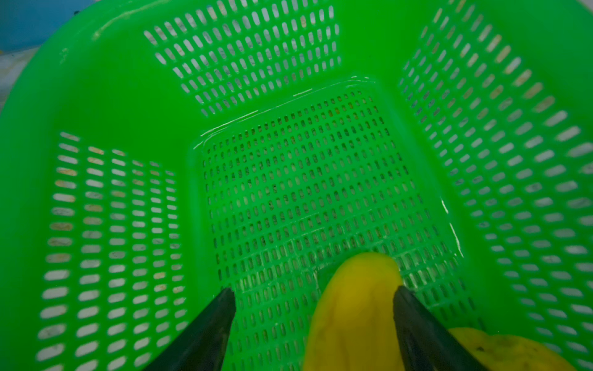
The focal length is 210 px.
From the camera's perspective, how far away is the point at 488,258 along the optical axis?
0.437 feet

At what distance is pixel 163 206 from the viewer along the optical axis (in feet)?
0.509

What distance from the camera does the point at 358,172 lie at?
0.169m

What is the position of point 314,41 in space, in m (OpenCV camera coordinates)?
(0.001, -0.104, 0.166)

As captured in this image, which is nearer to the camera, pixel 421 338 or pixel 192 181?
pixel 421 338

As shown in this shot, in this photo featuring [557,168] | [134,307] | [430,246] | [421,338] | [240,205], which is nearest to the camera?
[421,338]

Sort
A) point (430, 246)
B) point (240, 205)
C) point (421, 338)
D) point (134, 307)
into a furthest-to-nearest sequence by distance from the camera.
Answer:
point (240, 205) > point (430, 246) > point (134, 307) > point (421, 338)

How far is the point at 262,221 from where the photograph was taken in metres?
0.168

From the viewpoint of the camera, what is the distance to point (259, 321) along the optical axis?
14.8 centimetres

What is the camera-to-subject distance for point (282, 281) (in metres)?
0.154

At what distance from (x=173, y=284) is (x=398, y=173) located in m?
0.180

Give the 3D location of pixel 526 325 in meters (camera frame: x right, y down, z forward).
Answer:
(0.124, 0.080, 0.120)

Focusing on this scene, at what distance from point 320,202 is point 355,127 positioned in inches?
2.70

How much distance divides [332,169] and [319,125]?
0.041m

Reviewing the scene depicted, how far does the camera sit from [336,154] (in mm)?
176

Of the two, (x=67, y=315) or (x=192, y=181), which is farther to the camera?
(x=192, y=181)

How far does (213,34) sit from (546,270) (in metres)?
0.238

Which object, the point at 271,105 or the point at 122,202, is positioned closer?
the point at 122,202

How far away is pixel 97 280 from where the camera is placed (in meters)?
0.107

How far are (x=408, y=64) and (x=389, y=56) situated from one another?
0.73 inches

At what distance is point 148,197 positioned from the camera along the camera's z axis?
0.482 ft

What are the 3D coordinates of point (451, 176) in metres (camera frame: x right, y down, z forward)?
(0.098, -0.002, 0.147)

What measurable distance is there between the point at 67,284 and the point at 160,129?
10.8cm
